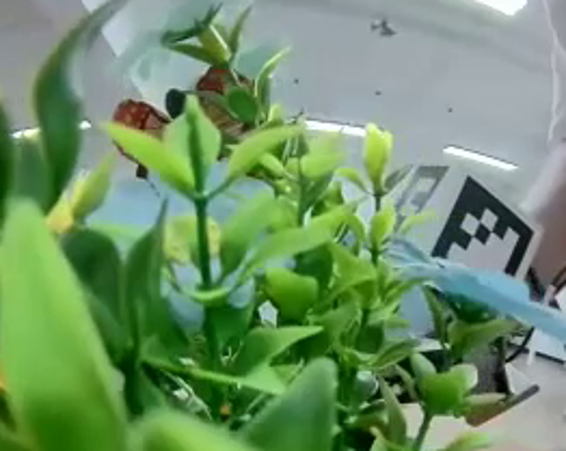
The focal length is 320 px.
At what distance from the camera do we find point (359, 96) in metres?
4.450

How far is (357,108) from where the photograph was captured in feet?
15.174

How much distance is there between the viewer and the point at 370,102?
4.488 meters

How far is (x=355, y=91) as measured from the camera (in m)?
4.406

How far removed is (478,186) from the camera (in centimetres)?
16.0

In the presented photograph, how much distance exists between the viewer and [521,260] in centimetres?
15.8
